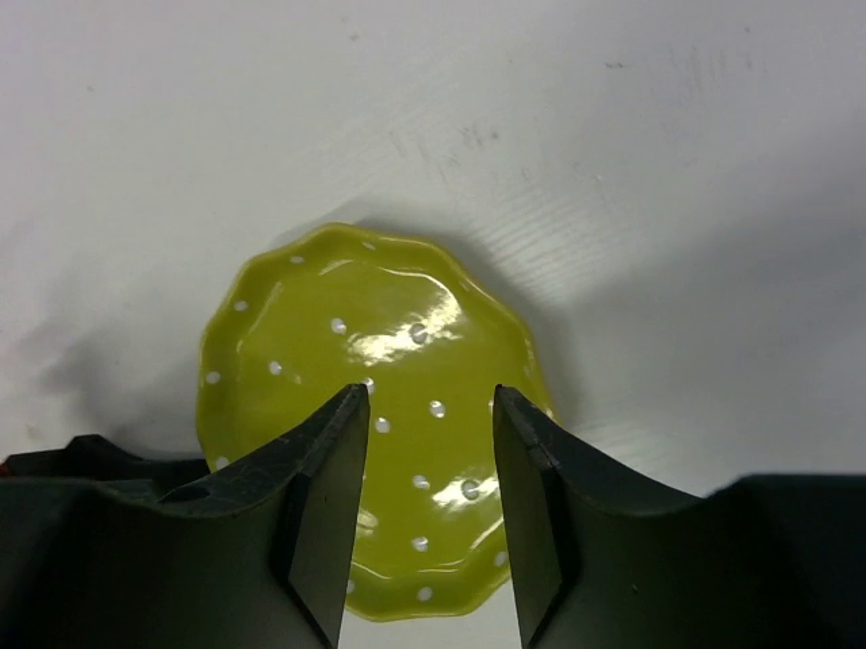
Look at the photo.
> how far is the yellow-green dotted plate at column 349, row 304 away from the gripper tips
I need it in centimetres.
12.3 cm
